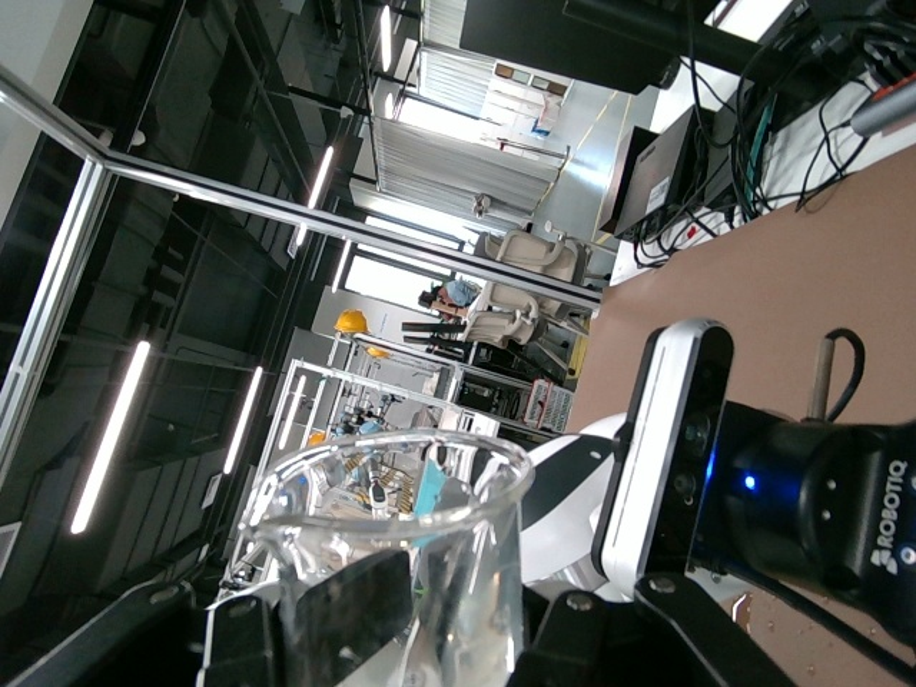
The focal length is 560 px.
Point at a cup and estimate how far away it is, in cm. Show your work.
Location: (390, 530)
Endpoints: (275, 558), (518, 558)
Span in the image = 518 - 275 = 243 px
True span ≈ 4.5 cm
Depth = focal length × true span / span in the image = 560 × 4.5 / 243 = 10.4 cm
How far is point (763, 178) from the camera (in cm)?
74.4
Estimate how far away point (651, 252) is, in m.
1.04
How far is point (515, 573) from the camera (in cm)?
10.7
